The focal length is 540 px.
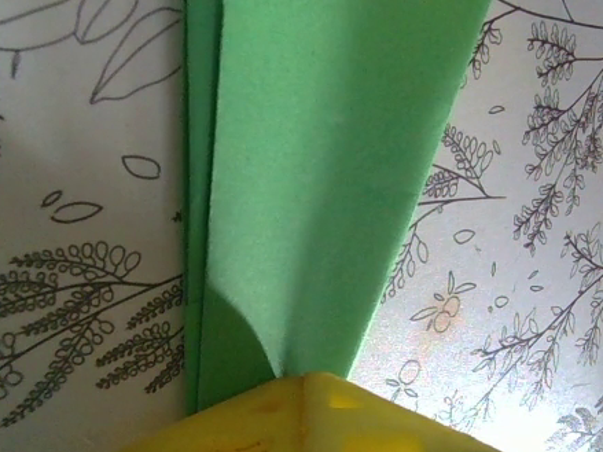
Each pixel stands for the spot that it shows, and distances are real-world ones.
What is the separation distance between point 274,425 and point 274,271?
0.024 metres

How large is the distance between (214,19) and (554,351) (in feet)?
0.410

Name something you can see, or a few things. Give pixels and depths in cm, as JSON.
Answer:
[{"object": "paper", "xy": [331, 124], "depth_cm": 8.7}]

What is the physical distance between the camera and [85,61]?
66 mm

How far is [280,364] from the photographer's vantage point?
0.091 metres

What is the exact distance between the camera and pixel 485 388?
13.0cm

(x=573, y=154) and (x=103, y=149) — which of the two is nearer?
(x=103, y=149)

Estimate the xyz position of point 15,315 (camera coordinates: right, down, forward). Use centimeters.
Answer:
(-3.6, 1.1, 6.7)

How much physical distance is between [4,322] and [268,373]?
4.1 cm

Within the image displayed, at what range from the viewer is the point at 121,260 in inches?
2.89

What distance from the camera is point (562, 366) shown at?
0.150m

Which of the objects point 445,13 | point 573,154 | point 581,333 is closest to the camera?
point 445,13

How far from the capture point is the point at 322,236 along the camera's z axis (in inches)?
3.57

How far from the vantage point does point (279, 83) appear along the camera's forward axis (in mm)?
80

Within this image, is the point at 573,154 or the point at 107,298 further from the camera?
the point at 573,154

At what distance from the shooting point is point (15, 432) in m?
0.070

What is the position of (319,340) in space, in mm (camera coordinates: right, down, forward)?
(3, 20, 95)

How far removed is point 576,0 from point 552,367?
0.309 ft
